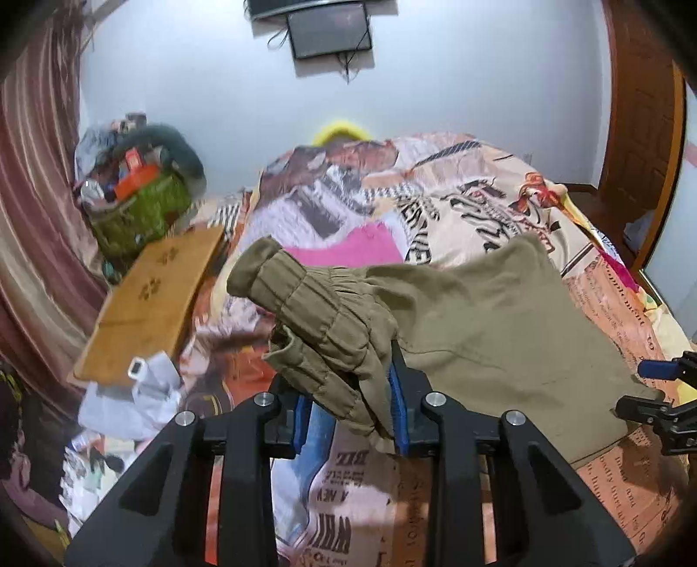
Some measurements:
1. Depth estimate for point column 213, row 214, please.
approx. 87 cm
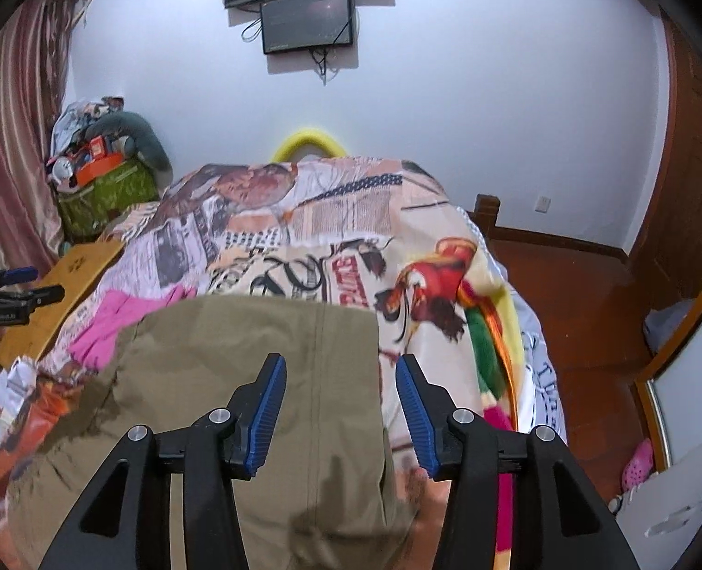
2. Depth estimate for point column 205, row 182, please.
approx. 62 cm
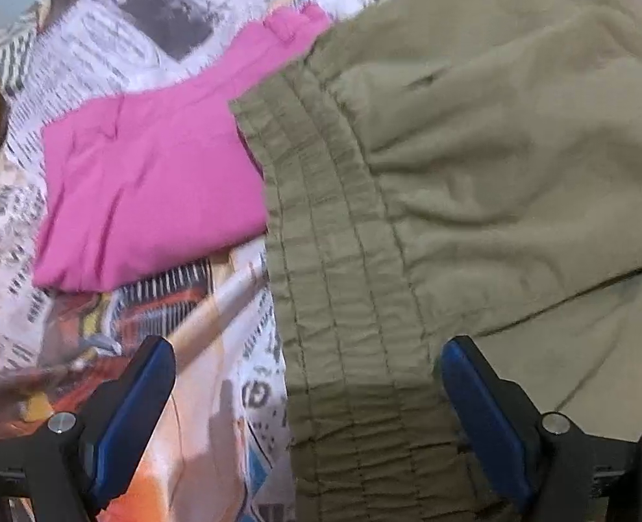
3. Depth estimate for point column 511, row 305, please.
approx. 13 cm
